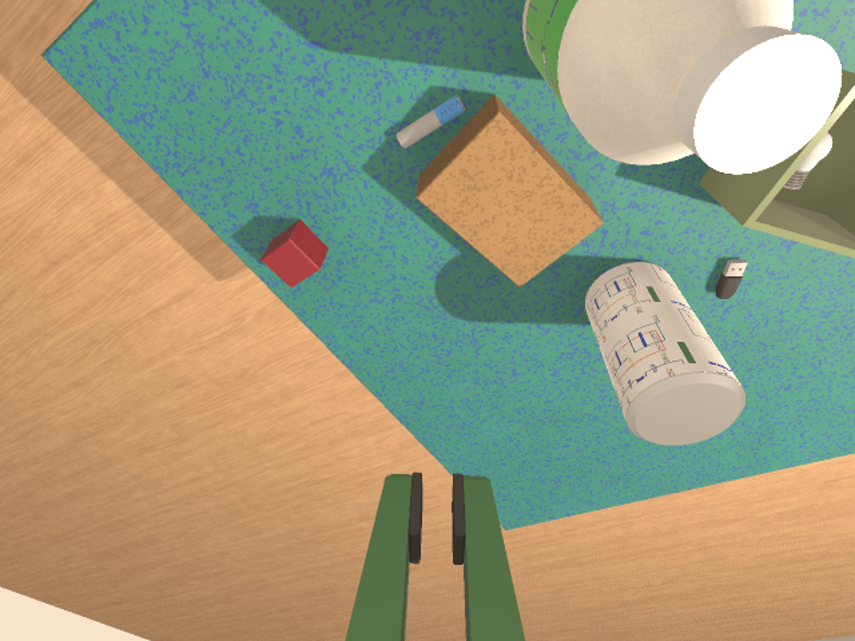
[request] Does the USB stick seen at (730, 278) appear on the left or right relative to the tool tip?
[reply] right
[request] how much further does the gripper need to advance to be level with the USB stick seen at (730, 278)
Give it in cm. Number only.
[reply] 23
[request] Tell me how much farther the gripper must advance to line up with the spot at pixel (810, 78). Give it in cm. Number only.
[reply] 5
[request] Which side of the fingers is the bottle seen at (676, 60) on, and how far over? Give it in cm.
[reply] right 6
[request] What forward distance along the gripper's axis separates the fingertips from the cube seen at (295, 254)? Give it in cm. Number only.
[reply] 22
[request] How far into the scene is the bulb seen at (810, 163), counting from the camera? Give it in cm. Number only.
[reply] 27
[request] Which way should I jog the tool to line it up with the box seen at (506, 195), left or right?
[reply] right
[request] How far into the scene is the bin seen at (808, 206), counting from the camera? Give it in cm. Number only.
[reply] 31
